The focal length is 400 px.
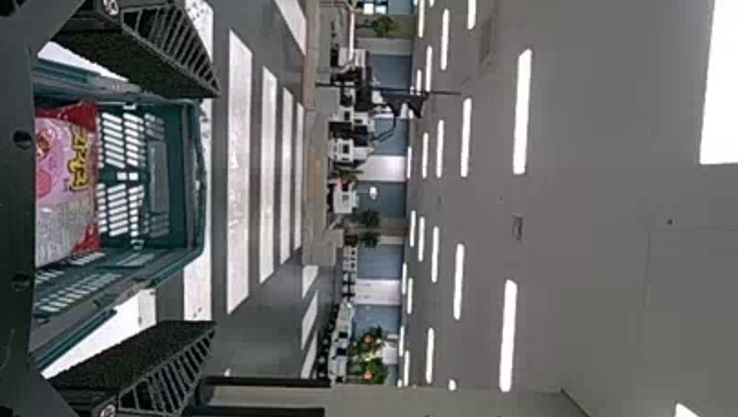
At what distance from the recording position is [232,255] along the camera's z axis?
128.10 inches

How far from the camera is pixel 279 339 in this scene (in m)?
5.169

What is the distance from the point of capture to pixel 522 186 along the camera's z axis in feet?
13.421

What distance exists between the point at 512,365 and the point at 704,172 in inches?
113.19

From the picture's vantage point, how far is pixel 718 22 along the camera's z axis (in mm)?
1824

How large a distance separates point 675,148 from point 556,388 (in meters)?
2.104

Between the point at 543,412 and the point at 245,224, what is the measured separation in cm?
279.9

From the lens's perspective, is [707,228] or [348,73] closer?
[707,228]

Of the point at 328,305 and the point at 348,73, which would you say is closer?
the point at 348,73

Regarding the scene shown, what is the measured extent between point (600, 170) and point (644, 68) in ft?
2.272

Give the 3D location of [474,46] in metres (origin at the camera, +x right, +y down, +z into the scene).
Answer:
(1.650, -2.538, 6.165)

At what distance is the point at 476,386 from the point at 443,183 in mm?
4188

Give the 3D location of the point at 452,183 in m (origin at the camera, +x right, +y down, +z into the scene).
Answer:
(1.559, -0.476, 7.376)

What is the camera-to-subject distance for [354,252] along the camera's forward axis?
46.249 feet

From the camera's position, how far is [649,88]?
88.76 inches

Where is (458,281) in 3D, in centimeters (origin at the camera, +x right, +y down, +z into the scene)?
(148.8, 121.7, 659.8)

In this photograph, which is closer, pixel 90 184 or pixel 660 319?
pixel 90 184

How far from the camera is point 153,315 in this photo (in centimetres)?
206.6

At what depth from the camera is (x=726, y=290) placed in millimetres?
1727

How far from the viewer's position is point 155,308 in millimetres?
2092

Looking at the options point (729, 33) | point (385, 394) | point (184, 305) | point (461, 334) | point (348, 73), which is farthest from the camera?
point (348, 73)

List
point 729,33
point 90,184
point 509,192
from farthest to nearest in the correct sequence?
point 509,192 → point 729,33 → point 90,184

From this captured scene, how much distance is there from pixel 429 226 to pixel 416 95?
415.0 cm
